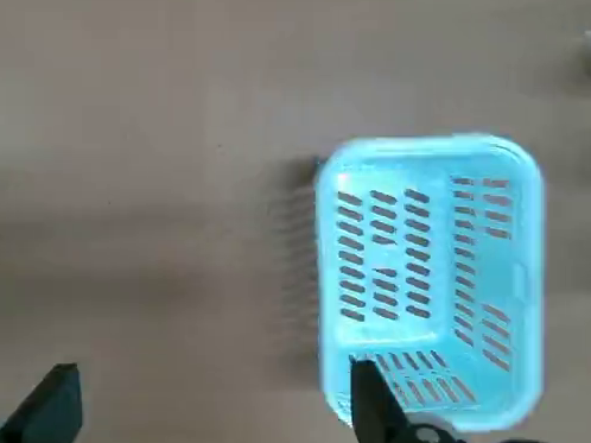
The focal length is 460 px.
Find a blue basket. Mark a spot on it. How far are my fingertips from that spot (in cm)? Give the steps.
Where the fingertips would meet: pixel (219, 365), depth: about 15.6 cm
Blue basket: pixel (427, 273), depth: about 55.8 cm
Ahead = object depth - fingertip depth = 55.8 - 15.6 = 40.2 cm
Right of the fingertips: about 23.1 cm
Down from the fingertips: about 3.0 cm
Distance = sqrt(ahead^2 + right^2 + down^2) = sqrt(40.2^2 + 23.1^2 + 3.0^2) = 46.5 cm
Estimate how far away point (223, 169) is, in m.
0.56
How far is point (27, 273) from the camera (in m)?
0.56
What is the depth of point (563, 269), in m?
0.56
